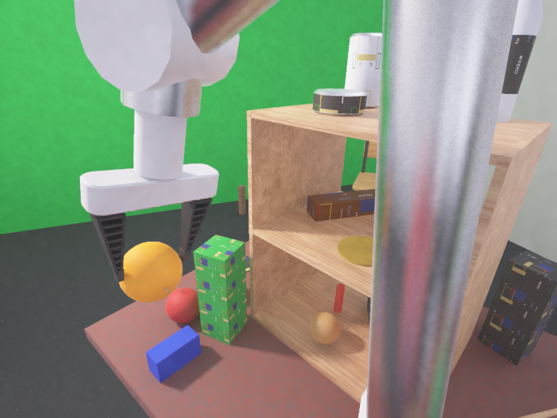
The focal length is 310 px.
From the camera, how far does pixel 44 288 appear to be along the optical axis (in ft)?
6.404

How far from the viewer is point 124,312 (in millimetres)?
707

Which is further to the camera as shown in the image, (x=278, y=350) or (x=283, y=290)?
(x=283, y=290)

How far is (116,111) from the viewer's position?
8.229ft

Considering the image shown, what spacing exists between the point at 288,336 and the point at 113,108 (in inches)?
98.79

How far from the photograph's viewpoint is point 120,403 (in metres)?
1.309

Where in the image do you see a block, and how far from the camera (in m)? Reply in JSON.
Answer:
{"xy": [173, 353], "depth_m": 0.556}

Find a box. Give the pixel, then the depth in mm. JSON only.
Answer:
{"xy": [521, 306], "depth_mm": 575}

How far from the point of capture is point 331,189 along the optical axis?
765 millimetres

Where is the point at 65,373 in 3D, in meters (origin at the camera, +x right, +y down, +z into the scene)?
(-0.967, 0.749, 1.427)

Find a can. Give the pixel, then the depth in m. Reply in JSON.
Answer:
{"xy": [339, 102], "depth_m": 0.473}

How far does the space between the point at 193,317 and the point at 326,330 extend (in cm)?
28.1

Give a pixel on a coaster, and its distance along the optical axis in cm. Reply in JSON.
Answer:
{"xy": [357, 250], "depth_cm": 53.5}

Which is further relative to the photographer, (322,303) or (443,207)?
(322,303)

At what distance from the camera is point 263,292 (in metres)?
0.693

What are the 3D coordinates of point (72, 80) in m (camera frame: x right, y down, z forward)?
(-1.519, -0.949, 2.318)

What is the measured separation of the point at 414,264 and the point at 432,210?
0.045m

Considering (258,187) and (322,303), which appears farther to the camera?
(322,303)

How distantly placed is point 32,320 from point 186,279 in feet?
4.864

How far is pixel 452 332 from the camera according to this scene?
265 mm

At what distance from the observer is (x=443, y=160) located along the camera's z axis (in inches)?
7.99
